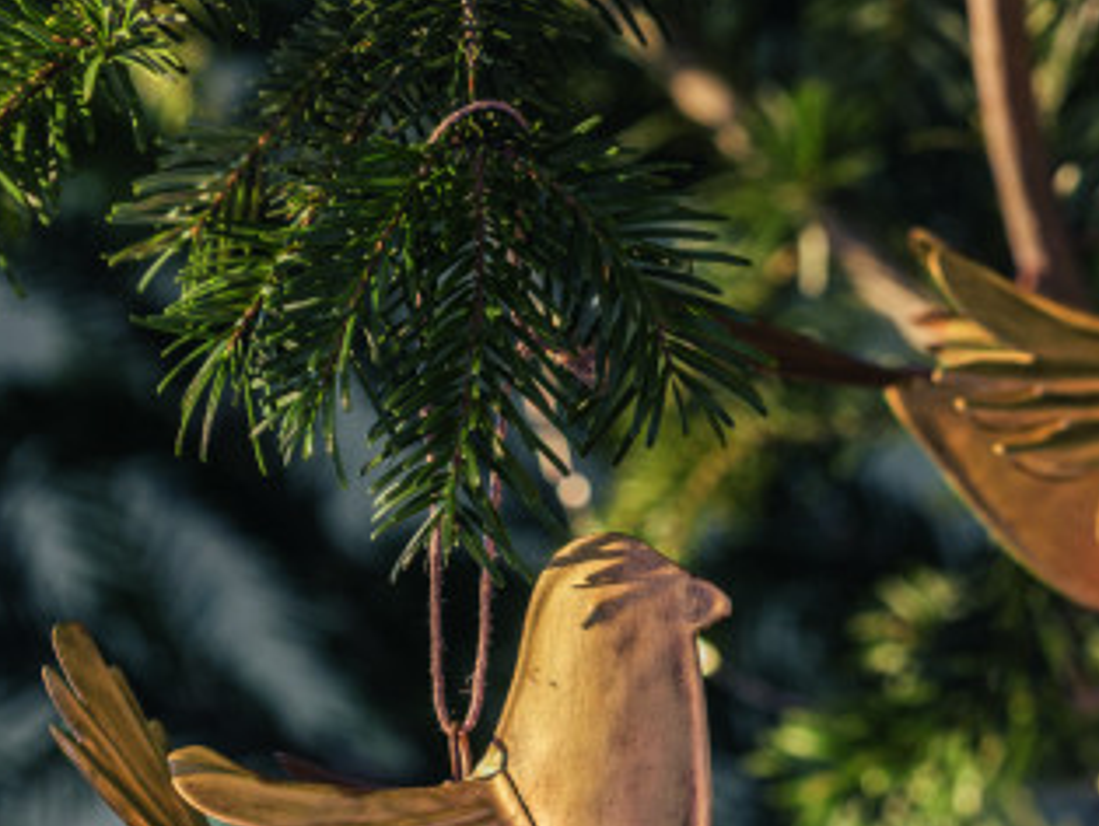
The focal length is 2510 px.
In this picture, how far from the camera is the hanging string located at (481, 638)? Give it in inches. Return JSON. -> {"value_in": 13.3}
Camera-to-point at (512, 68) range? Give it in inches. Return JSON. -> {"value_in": 13.4}
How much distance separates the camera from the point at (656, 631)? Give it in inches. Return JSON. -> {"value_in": 13.5}
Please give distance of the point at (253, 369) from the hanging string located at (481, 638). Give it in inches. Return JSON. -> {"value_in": 1.9}
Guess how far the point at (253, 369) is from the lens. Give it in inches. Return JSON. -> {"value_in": 12.8}
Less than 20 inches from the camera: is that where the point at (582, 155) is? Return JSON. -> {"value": true}
